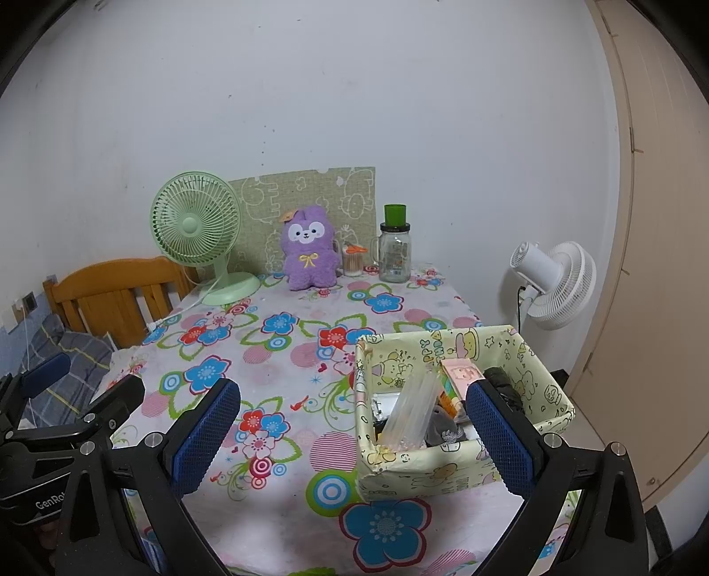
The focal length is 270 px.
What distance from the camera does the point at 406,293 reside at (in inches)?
24.30

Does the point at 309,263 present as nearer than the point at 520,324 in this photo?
Yes

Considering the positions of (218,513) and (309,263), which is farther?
(309,263)

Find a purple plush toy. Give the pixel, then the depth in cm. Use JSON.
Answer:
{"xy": [309, 254], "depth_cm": 63.9}

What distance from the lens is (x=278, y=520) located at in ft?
0.644

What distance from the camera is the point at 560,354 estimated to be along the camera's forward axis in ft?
3.433

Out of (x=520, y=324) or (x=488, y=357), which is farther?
(x=520, y=324)

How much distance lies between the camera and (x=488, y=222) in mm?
750

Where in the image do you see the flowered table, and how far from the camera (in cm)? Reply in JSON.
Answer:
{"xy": [284, 355], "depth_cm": 43.7}

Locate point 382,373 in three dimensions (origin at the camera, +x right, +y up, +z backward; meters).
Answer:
(0.036, -0.083, -0.317)

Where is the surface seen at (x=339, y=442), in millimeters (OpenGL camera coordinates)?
(-15, -159, -286)

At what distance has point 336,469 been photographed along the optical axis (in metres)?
0.253

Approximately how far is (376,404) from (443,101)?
2.545 ft

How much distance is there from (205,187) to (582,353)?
1.609 m

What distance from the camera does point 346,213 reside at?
0.726 metres

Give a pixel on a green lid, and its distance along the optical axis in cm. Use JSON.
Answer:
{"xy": [395, 216], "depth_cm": 60.5}

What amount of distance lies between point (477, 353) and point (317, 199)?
0.581 meters

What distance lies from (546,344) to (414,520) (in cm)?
115.3

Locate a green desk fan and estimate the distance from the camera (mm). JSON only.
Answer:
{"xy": [200, 239], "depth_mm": 503}

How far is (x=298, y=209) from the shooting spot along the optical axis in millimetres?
690

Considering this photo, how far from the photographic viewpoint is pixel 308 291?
650 millimetres

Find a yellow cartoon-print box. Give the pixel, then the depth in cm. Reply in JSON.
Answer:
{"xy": [461, 470], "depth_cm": 17.2}
